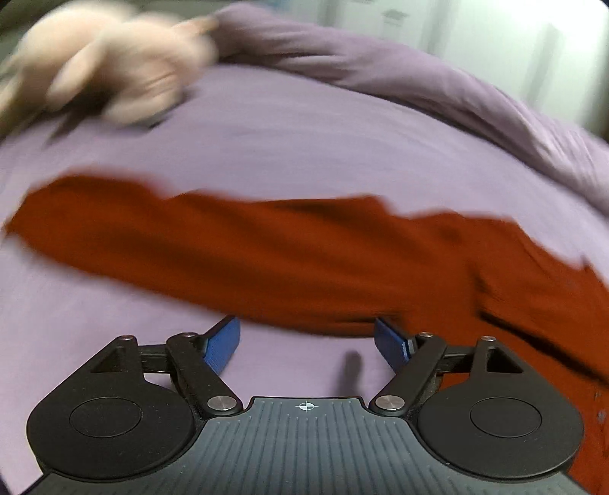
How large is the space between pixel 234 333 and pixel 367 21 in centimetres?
225.0

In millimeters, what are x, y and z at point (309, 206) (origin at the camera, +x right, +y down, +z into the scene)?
(4, -40, 252)

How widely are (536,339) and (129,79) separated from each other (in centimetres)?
57.8

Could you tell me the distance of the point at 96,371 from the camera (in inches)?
2.62

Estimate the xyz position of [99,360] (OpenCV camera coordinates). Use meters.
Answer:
(-0.068, 0.036, 0.071)

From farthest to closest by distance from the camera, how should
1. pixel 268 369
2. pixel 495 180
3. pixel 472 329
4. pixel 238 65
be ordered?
pixel 238 65 > pixel 495 180 > pixel 472 329 > pixel 268 369

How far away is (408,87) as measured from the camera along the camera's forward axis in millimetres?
653

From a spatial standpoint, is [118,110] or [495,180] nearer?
[118,110]

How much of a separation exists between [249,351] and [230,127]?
34.2cm

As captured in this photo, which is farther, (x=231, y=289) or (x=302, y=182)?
(x=302, y=182)

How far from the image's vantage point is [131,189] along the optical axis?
0.767 ft

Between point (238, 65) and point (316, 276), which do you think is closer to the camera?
point (316, 276)

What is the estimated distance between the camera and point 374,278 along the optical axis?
8.32 inches

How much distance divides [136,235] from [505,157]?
0.78 m

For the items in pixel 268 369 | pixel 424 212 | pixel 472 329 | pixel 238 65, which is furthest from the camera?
pixel 238 65

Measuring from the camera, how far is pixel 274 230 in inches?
8.77

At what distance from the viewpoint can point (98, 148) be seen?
0.31 meters

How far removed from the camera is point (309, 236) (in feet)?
0.75

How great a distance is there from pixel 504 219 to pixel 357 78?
1.982ft

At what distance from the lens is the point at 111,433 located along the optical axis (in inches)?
1.65

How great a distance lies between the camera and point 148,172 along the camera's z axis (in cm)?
27.9

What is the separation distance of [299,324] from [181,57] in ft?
1.41

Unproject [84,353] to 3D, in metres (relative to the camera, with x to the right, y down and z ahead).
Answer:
(-0.140, 0.065, 0.132)
